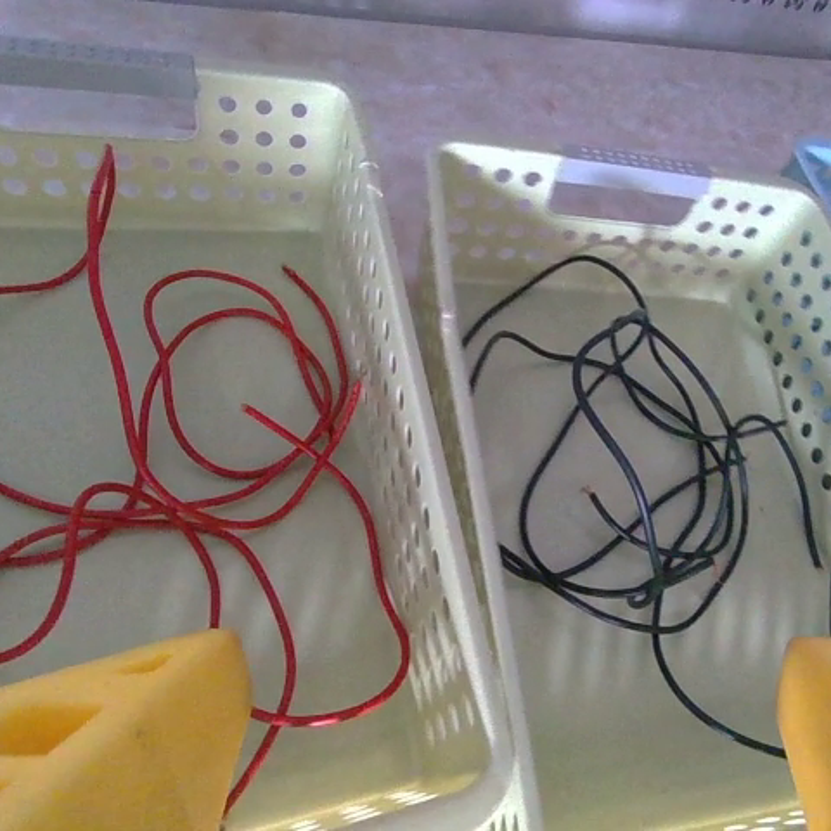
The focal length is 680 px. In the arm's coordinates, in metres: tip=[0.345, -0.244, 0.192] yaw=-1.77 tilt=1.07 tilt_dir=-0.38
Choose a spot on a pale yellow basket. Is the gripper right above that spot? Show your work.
Pale yellow basket: pixel (748, 281)
Spot straight below the gripper: (352, 786)
Offset right in the image ≈ 0.188 m
Offset up in the image ≈ 0.265 m
Image right, in the arm's axes = (cos(yaw), sin(yaw)) = (cos(-1.77), sin(-1.77)) = (-0.198, -0.980)
Image up, in the arm's axes = (-sin(yaw), cos(yaw)) = (0.980, -0.198)
Move = offset right · image right + offset up · image up = 0.188 · (-0.198, -0.980) + 0.265 · (0.980, -0.198) = (0.222, -0.237) m
Goal = tip + move = (0.345, -0.244) + (0.222, -0.237) = (0.567, -0.481) m
Length of the move = √(0.222² + (-0.237)²) = 0.325 m
Lined up (within 0.02 m)? 0.325 ≥ 0.02, so no
